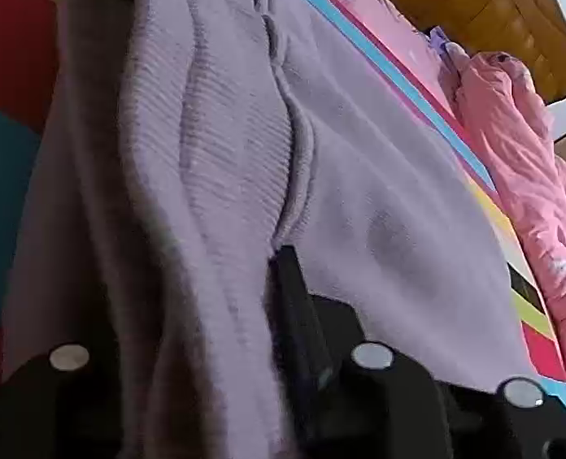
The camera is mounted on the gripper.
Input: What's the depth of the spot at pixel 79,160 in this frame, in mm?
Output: 100 millimeters from the camera.
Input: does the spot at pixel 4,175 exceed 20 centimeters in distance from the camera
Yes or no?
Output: No.
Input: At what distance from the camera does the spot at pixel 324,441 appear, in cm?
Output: Its depth is about 7.7 centimeters.
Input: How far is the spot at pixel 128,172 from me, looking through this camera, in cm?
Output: The spot at pixel 128,172 sits about 8.9 centimeters away.
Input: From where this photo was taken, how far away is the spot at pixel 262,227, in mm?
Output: The depth is 115 millimeters.
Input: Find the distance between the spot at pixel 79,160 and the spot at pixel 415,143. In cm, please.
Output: Best guess: 16.8 centimeters.
